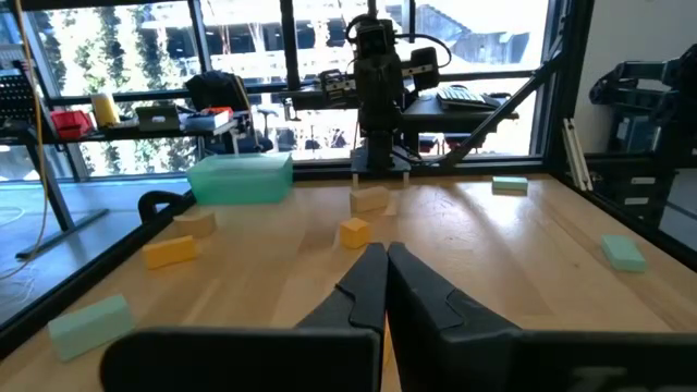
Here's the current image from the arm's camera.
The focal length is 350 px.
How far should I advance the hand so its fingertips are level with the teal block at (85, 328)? 17.2 cm.
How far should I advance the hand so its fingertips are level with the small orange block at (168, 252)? 32.2 cm.
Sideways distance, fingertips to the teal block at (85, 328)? 26.4 cm left.
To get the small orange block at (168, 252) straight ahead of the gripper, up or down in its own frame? Down.
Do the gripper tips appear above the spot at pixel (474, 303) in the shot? Yes.
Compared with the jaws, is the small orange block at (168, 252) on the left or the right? Left.
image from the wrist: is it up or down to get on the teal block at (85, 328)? Down.
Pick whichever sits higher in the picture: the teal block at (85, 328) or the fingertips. The fingertips.
